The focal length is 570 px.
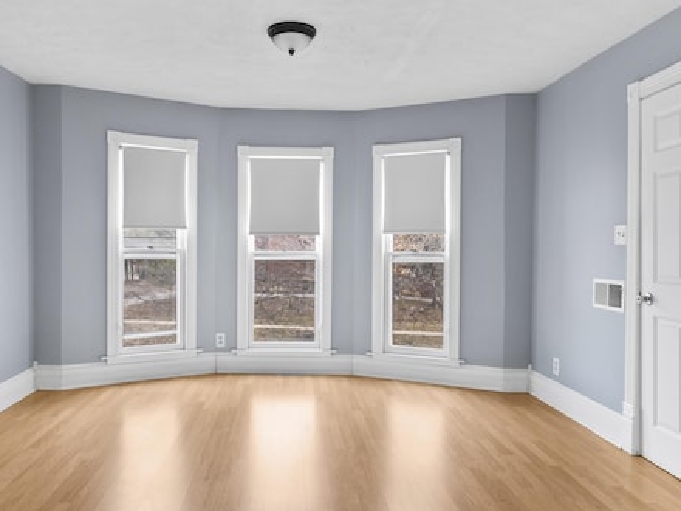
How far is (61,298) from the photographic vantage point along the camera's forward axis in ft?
16.4

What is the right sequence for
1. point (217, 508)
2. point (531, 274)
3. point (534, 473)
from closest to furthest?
1. point (217, 508)
2. point (534, 473)
3. point (531, 274)

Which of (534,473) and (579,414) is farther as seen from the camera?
(579,414)

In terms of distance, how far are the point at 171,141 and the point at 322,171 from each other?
5.07 feet

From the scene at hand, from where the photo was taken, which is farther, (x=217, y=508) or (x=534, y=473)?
(x=534, y=473)

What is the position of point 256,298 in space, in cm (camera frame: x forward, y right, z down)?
(590, -88, 44)

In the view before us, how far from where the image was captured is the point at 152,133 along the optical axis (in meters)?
5.40

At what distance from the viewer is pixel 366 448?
3.79 metres

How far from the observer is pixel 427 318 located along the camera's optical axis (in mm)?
5776

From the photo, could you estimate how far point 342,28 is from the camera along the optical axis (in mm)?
3674

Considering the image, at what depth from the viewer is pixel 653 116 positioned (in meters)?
3.69

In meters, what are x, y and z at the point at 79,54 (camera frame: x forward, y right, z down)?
(4.11, -1.94, -1.49)

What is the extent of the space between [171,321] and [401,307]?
2320 millimetres

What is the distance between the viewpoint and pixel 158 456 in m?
3.54

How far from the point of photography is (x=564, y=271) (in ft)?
15.9

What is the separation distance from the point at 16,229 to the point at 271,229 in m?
2.34

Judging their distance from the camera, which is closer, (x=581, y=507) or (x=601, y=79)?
(x=581, y=507)

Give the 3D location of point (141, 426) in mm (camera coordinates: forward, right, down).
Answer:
(4085, -1444, 1239)

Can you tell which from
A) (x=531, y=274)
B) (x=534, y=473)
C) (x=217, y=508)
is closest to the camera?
(x=217, y=508)

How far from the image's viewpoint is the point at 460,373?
18.2 feet

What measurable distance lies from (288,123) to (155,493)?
389 cm

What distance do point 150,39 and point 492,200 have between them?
10.9ft

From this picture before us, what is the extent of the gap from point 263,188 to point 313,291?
1.19 m
